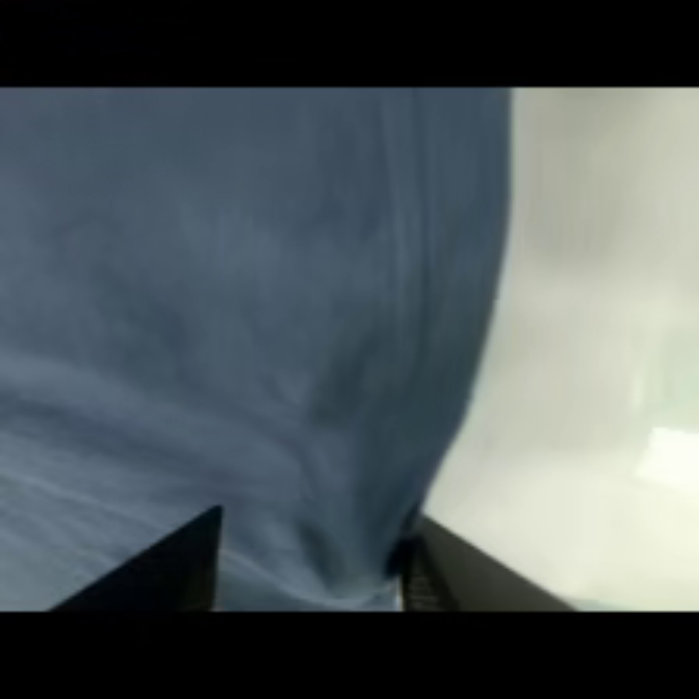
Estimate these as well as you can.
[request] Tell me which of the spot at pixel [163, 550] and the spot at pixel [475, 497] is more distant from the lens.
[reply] The spot at pixel [475, 497]
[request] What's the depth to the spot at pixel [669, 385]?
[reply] 15.5cm
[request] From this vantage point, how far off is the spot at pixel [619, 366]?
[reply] 15.7cm
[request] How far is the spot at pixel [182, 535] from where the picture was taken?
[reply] 17.1cm
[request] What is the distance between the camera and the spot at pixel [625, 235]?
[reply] 14.0cm
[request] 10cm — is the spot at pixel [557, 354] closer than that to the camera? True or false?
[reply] False
